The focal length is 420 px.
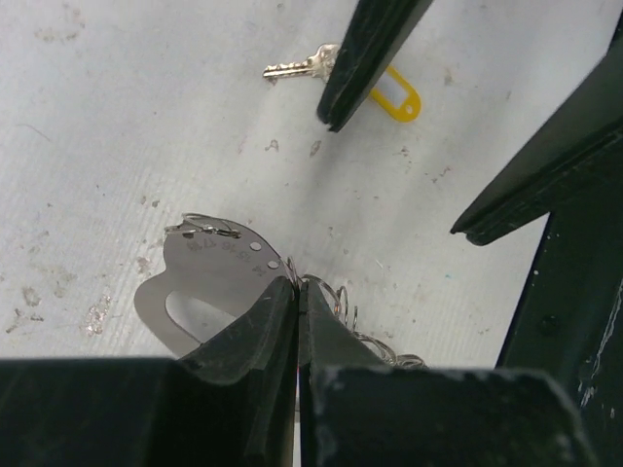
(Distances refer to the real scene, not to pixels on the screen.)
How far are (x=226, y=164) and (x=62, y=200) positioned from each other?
0.279 ft

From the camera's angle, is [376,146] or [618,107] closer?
[618,107]

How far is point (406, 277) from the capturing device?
0.817 feet

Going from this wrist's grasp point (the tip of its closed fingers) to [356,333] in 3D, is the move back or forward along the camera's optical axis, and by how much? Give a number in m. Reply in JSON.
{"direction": "forward", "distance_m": 0.092}

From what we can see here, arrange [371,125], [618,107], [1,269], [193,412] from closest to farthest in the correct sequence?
1. [193,412]
2. [618,107]
3. [1,269]
4. [371,125]

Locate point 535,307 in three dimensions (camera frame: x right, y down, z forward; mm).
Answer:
(143, 47, 266)

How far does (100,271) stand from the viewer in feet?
0.71

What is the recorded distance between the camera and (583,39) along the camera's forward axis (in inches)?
11.08

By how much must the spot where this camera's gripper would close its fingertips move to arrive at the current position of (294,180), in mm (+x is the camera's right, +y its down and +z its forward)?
(-5, -49, 89)

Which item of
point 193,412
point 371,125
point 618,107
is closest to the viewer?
point 193,412

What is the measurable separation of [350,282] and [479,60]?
0.16 metres

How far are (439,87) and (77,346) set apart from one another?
251 mm

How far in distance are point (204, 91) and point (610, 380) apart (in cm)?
31.1

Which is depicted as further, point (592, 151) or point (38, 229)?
point (38, 229)

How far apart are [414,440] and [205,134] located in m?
0.22

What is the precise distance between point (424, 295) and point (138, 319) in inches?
6.35

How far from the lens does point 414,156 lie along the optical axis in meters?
0.25

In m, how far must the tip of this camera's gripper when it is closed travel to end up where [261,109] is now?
0.13

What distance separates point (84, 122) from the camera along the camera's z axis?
21.8cm

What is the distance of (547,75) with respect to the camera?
274mm

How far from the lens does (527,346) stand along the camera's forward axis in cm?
26.3

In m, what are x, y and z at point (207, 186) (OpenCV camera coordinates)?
(-0.056, -0.026, 0.229)

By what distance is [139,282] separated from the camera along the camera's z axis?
22.0cm

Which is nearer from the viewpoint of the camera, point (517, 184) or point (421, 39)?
point (517, 184)

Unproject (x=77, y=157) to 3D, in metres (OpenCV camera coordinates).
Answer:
(-0.121, -0.039, 0.216)

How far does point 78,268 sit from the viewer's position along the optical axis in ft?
0.70

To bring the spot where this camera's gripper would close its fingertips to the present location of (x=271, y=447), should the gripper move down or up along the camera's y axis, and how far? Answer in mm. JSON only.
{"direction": "down", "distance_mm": 21}
